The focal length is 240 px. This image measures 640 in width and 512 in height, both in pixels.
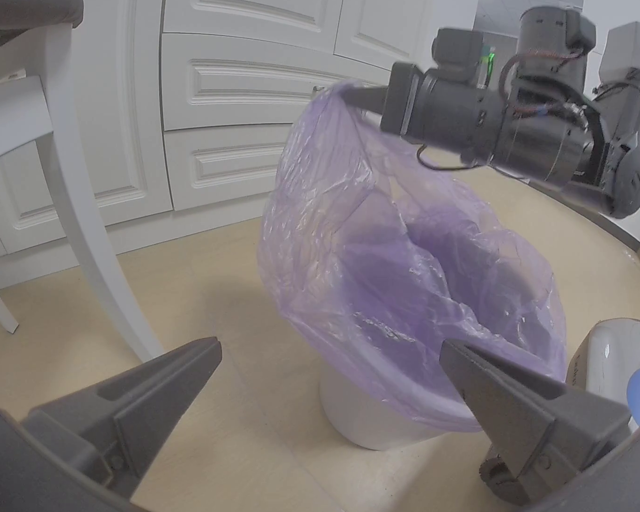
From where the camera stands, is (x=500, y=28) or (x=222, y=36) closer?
(x=222, y=36)

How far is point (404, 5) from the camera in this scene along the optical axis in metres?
0.47

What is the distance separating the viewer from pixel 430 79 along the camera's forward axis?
0.14 m

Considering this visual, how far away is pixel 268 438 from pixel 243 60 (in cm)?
64.2

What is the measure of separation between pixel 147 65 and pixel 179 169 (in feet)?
0.71

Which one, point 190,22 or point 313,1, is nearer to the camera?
point 190,22

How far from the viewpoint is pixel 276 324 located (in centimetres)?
42.8

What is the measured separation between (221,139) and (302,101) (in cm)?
22.0

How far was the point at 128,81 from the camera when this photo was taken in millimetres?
285

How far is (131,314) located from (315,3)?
664mm

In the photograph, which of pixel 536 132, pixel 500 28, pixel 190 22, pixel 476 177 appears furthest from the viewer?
pixel 500 28

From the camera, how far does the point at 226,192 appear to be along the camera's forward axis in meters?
0.56

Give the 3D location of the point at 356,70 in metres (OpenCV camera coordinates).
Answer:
(0.097, -0.498, 0.536)

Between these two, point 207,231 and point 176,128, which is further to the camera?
point 207,231

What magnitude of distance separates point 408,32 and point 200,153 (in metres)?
0.73

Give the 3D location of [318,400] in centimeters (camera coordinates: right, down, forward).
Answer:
(-0.4, 21.4, 33.5)

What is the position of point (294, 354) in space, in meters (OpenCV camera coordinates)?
(-0.042, 0.162, 0.389)

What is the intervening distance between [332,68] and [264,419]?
0.73 metres

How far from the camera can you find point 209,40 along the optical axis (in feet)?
1.04

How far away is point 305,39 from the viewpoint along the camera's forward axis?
1.365 ft

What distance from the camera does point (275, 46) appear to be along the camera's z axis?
15.42 inches

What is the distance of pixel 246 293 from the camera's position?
46.9 cm

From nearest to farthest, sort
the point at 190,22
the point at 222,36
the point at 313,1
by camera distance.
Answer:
the point at 190,22 → the point at 222,36 → the point at 313,1
